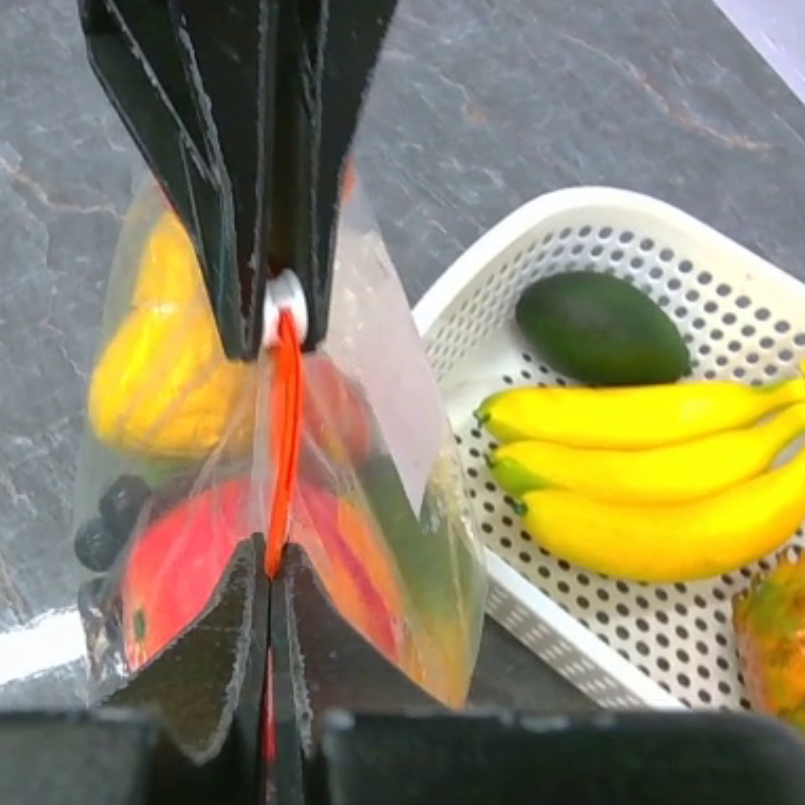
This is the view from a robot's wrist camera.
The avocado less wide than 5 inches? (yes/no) yes
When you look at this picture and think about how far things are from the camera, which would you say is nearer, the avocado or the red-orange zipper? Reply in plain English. Between the avocado and the red-orange zipper, the one more in the foreground is the red-orange zipper.
